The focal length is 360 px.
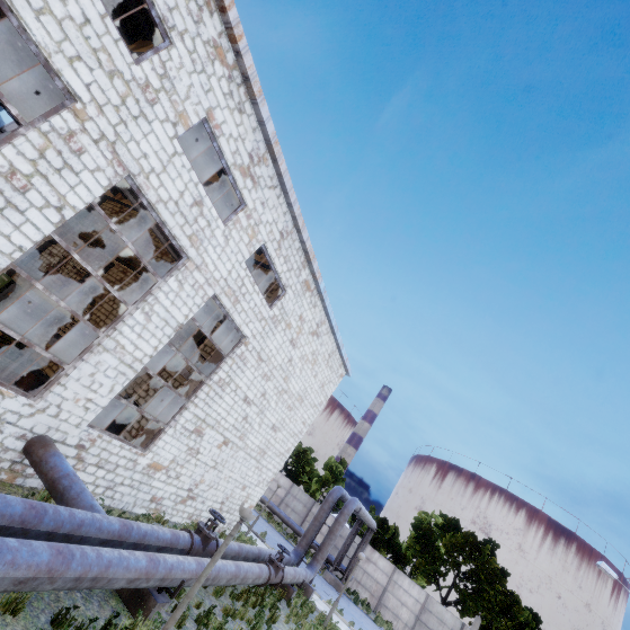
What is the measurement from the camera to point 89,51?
6.68 m

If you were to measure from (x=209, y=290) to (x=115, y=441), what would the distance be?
5.28 meters

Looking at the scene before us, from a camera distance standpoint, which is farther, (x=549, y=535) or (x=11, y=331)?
(x=549, y=535)

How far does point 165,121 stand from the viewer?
8.30m

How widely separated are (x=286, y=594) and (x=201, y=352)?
11.5 m

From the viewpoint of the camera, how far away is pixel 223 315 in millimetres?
13624

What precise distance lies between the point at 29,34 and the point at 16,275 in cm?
2072

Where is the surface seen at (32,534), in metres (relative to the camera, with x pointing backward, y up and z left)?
(-5.94, -3.54, 4.60)

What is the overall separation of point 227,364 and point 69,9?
10502 mm

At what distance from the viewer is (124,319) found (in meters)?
9.63

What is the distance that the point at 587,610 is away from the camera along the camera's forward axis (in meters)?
75.6

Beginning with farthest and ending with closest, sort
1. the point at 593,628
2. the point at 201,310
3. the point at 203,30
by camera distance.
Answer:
the point at 593,628, the point at 201,310, the point at 203,30

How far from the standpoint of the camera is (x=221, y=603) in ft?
37.8

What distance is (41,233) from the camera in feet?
23.8

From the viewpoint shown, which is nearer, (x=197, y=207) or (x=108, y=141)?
(x=108, y=141)

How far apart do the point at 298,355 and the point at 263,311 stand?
4.33m

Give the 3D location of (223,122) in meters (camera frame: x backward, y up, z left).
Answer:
(-9.52, 5.22, 2.48)

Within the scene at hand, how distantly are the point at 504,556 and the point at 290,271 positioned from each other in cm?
9271

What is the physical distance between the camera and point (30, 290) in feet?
66.8

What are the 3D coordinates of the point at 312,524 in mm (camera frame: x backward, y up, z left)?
(-19755, -11169, 160)

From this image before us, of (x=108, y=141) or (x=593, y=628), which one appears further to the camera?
(x=593, y=628)

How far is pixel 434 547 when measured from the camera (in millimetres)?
33044

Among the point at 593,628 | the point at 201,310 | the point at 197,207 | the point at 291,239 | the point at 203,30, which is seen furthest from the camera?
the point at 593,628
